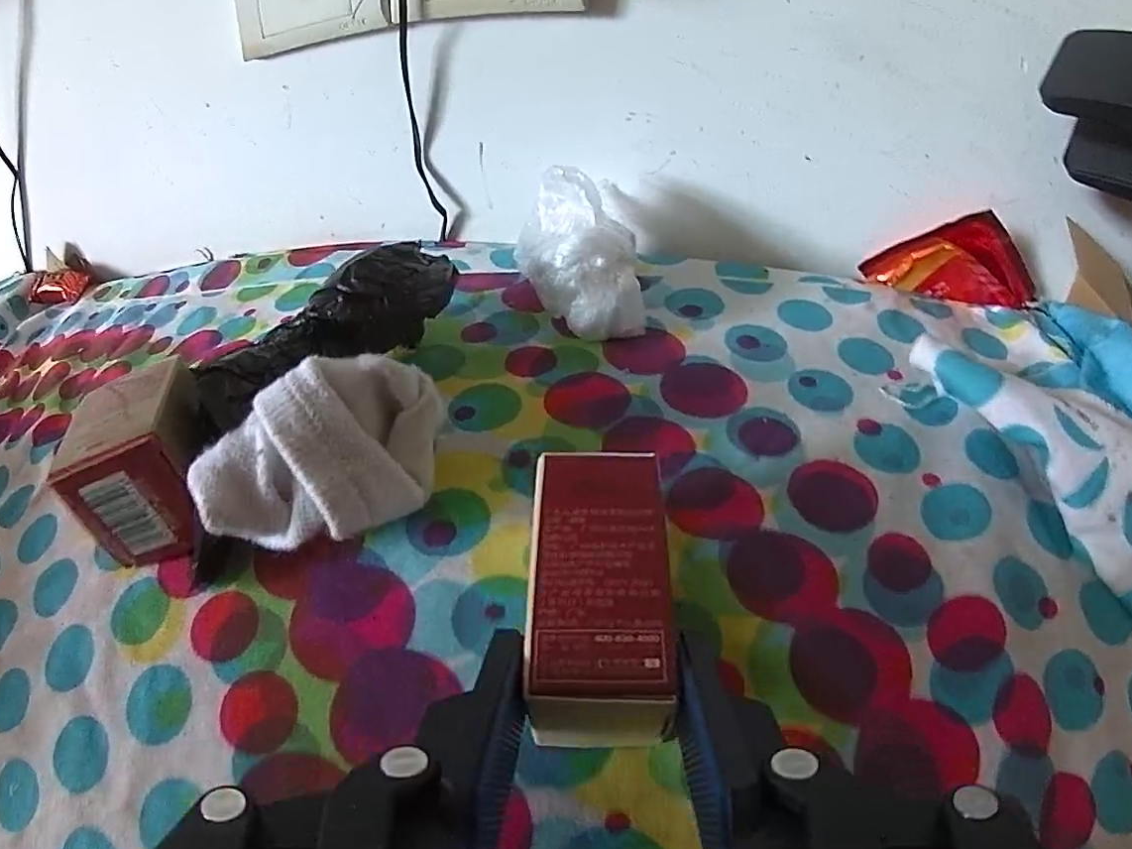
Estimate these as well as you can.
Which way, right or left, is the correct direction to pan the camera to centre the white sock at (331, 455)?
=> left
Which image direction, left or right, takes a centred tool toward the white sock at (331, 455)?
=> left
